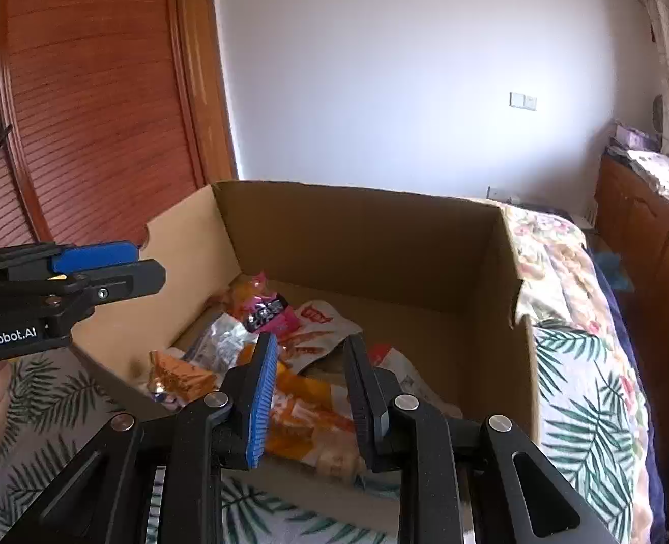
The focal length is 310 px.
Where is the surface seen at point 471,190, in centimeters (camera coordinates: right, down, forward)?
(86.8, -49.8, 178.5)

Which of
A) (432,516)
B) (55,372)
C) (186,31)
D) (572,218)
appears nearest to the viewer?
(432,516)

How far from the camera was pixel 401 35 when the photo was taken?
1.371m

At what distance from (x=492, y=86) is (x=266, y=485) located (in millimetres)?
1927

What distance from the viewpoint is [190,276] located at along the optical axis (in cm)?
30.8

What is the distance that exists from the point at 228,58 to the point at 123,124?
4.628 ft

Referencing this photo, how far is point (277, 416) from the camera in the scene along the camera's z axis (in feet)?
0.611

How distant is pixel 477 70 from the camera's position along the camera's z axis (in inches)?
53.24

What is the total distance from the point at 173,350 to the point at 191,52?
1.248 m

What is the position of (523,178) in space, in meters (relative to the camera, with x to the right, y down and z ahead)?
(1.169, -0.551, 1.610)

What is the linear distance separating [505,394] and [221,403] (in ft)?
0.434

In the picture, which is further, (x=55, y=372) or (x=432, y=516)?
(x=55, y=372)

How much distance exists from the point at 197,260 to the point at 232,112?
2.097 meters

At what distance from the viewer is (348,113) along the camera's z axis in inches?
69.14

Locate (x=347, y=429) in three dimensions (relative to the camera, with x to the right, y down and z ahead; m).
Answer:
(0.009, 0.096, 0.175)

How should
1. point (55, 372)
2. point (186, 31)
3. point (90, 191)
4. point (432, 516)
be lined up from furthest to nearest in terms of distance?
point (186, 31), point (90, 191), point (55, 372), point (432, 516)

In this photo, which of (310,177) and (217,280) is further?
(310,177)

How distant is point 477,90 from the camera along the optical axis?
141.9 centimetres

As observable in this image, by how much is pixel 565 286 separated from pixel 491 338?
0.762 metres

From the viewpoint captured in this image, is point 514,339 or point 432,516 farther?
point 514,339

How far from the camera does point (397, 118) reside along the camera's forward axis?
1686mm

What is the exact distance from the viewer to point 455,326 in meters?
0.295

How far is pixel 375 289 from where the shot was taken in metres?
0.328
